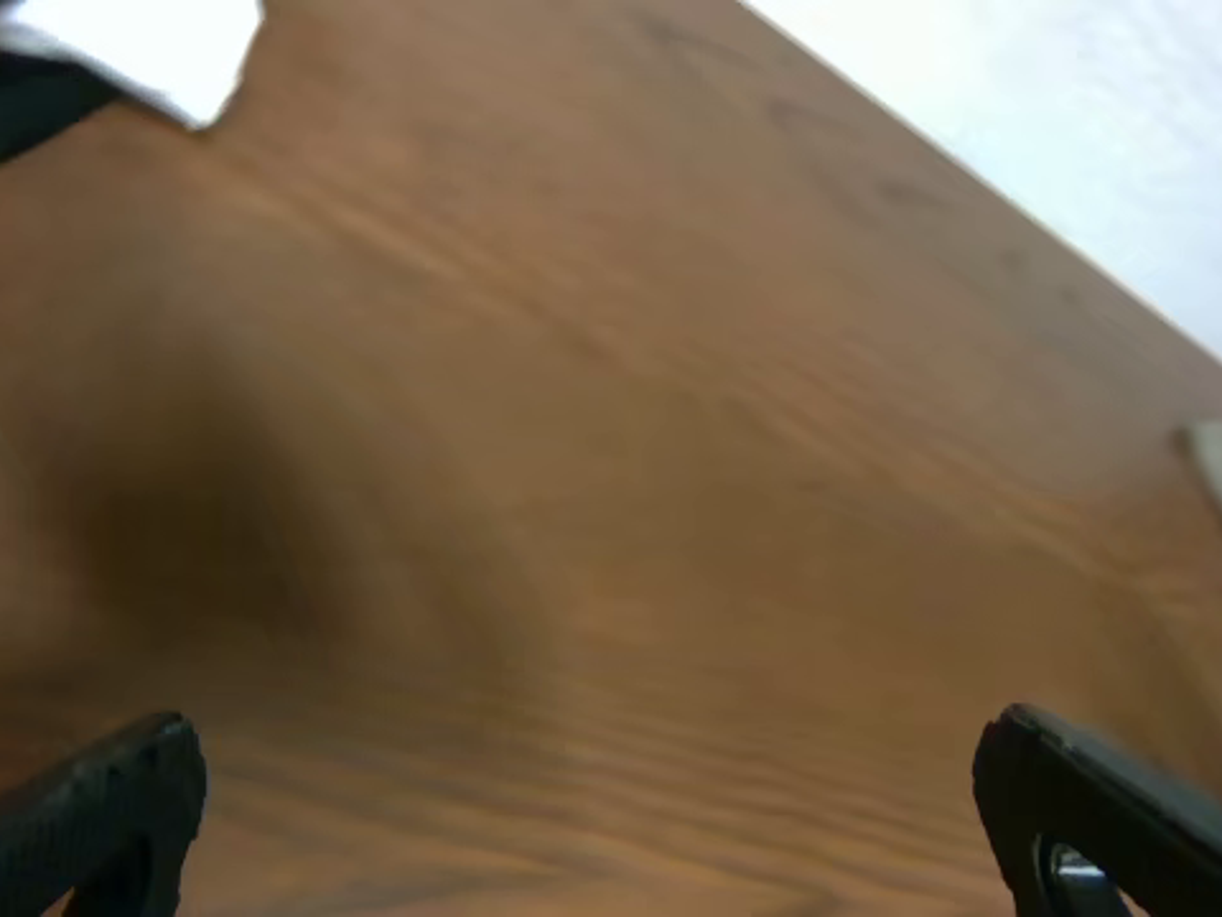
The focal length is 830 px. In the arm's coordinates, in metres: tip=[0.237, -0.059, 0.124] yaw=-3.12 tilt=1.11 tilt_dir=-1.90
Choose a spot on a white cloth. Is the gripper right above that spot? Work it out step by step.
White cloth: at (161, 47)
Going straight down, the gripper lands at: (259, 848)
Offset right in the picture ≈ -0.077 m
Offset up in the picture ≈ 0.193 m
Picture right, in the arm's axes = (cos(yaw), sin(yaw)) = (cos(-3.12), sin(-3.12)) = (-1.000, -0.022)
Picture up, in the arm's axes = (-sin(yaw), cos(yaw)) = (0.022, -1.000)
Move = offset right × picture right + offset up × picture up = -0.077 × (-1.000, -0.022) + 0.193 × (0.022, -1.000) = (0.081, -0.191) m
Target = tip + move = (0.237, -0.059) + (0.081, -0.191) = (0.318, -0.250) m
Length of the move = √(0.081² + (-0.191)²) = 0.207 m
Lined up (within 0.02 m)? 0.207 ≥ 0.02, so no
